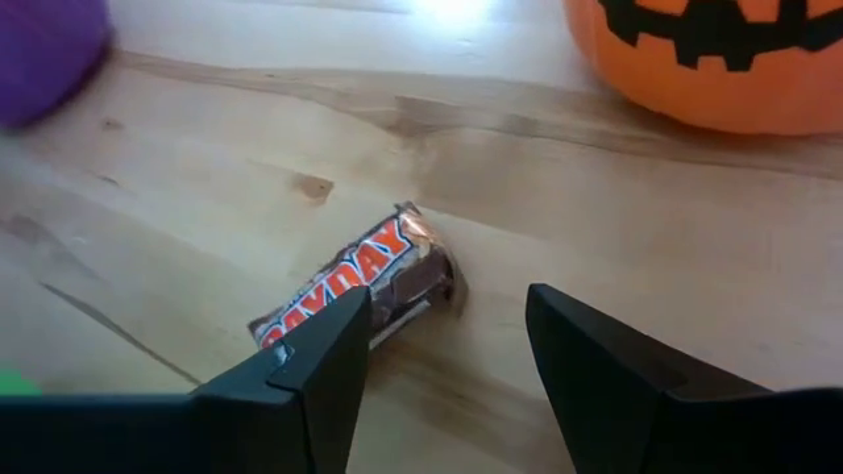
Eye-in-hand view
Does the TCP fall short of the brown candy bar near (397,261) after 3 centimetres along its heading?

nope

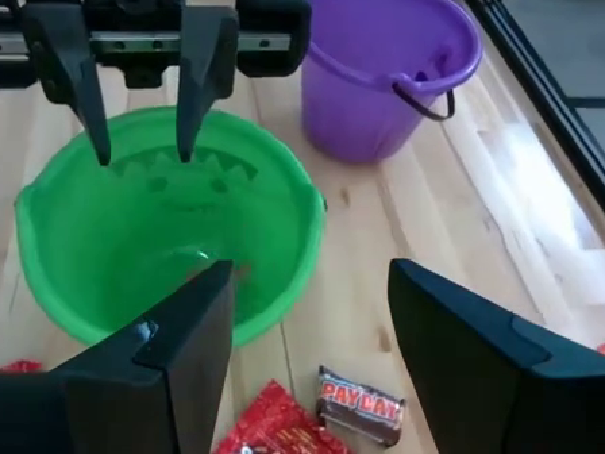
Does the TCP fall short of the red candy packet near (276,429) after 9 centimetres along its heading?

yep

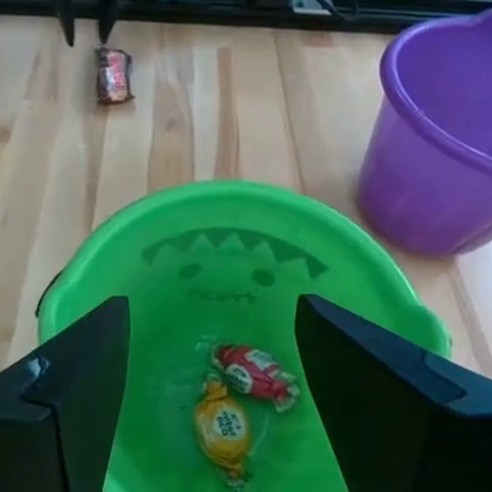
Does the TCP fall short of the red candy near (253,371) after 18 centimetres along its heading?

nope

